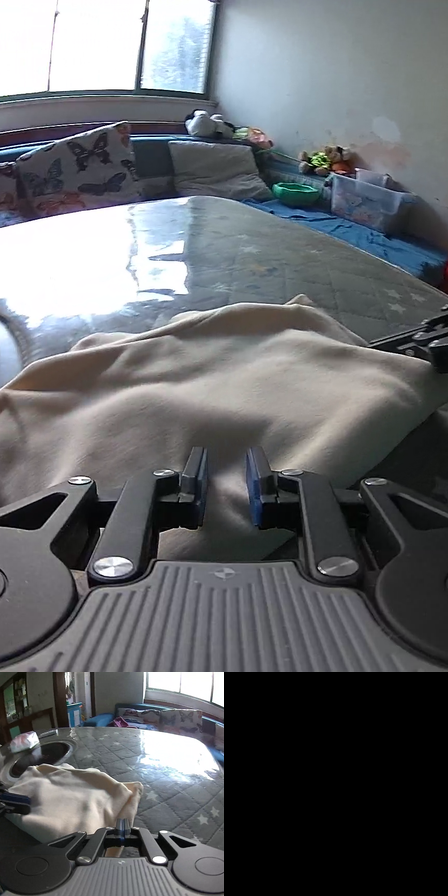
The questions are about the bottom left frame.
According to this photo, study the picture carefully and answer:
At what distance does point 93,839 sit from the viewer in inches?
3.19

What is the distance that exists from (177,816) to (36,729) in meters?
3.097

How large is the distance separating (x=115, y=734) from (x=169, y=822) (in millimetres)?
417

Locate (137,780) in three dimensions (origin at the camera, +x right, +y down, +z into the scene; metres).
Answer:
(0.050, -0.007, 0.255)

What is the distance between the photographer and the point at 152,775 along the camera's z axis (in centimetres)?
26.6

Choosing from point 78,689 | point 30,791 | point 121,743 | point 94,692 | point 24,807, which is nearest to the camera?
point 24,807

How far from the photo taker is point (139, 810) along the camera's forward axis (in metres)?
0.198

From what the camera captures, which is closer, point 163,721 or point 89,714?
point 163,721

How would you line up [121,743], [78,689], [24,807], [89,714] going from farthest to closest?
[89,714], [78,689], [121,743], [24,807]

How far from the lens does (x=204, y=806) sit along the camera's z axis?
19.1cm

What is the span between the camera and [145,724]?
158.8 cm

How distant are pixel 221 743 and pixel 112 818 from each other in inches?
81.27

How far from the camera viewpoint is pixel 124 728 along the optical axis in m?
0.559

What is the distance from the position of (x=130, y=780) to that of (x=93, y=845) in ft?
0.634

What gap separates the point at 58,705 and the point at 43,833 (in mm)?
2669

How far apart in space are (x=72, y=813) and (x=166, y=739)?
449 millimetres

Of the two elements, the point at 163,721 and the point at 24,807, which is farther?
the point at 163,721

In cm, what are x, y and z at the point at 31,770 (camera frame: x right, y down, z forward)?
(-18.6, -3.3, 25.3)

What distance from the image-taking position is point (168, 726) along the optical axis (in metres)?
1.527

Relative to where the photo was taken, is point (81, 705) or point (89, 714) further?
point (89, 714)

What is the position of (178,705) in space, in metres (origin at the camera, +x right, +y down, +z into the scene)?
(1.122, -1.413, 1.709)

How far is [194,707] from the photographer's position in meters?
1.802

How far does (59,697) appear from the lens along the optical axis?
6.338ft
